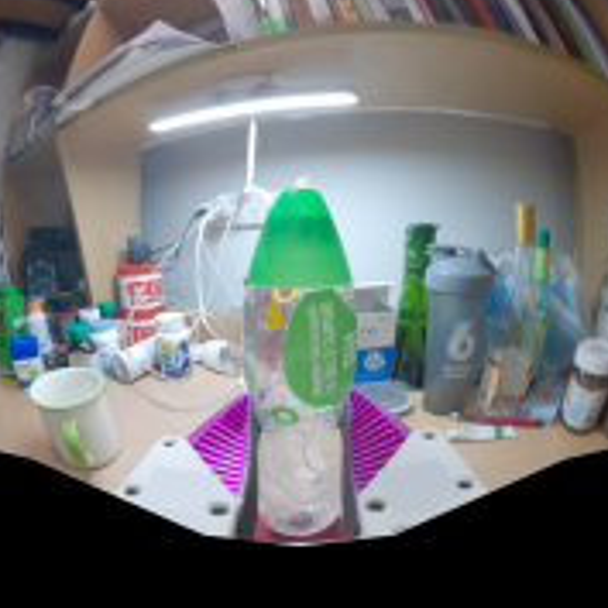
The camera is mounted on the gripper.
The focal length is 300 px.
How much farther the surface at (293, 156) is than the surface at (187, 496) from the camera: 20.9 inches.
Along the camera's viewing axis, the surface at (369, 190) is 22.6 inches out.
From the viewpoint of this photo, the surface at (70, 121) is 12.2 inches away.
